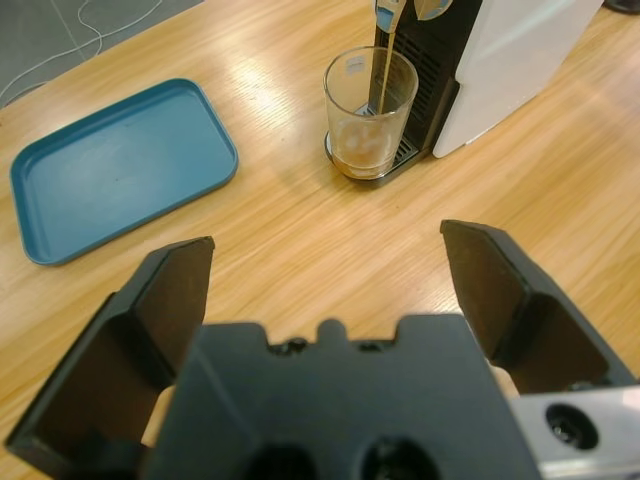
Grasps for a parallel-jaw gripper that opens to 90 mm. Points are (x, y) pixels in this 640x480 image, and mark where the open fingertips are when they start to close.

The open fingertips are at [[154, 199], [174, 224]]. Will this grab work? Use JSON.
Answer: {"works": true}

